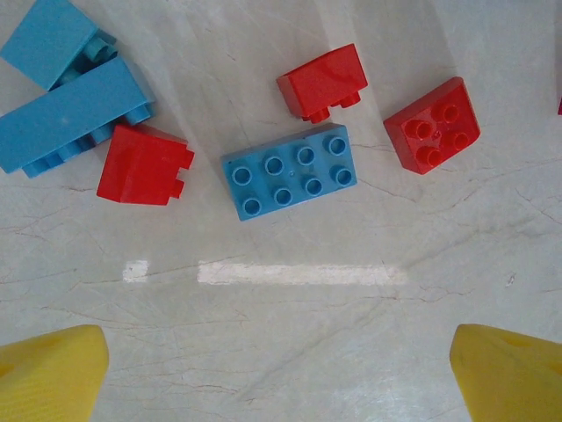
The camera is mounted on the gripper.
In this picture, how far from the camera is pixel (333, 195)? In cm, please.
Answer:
19.8 centimetres
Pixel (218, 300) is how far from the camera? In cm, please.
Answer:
20.6 centimetres
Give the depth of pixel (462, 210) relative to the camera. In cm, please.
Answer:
21.7 centimetres
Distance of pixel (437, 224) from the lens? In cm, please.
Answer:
21.7 centimetres
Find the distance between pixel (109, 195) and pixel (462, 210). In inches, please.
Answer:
8.0 inches
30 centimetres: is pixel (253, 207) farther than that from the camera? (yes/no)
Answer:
No
